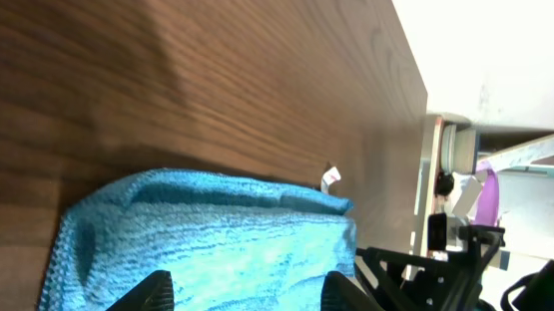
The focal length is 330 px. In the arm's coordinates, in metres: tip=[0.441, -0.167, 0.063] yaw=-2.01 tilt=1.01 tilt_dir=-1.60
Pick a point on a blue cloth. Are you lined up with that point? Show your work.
Blue cloth: pixel (249, 237)
Spot straight below the gripper: (138, 252)
Error right in the picture ≈ 0.072 m
Error up in the picture ≈ -0.013 m (as if seen from straight overhead; perspective puts the point's pixel above the landing spot)
Picture right, in the arm's axes = (cos(yaw), sin(yaw)) = (cos(-2.01), sin(-2.01)) = (-0.425, -0.905)
Picture up, in the arm's axes = (-sin(yaw), cos(yaw)) = (0.905, -0.425)
Move = error right · picture right + error up · picture up = 0.072 · (-0.425, -0.905) + (-0.013) · (0.905, -0.425) = (-0.042, -0.060) m
Target = tip + move = (0.441, -0.167) + (-0.042, -0.060) = (0.399, -0.227) m
Distance to move = √((-0.042)² + (-0.060)²) = 0.073 m
Lined up (within 0.02 m)? 0.073 ≥ 0.02, so no
